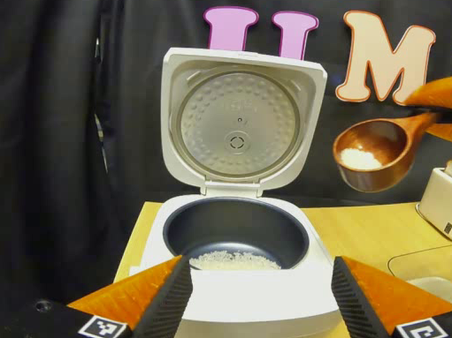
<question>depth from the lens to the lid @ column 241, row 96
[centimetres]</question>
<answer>Approximately 38.5 centimetres.</answer>
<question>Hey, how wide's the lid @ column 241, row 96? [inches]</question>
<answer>roughly 8.9 inches</answer>
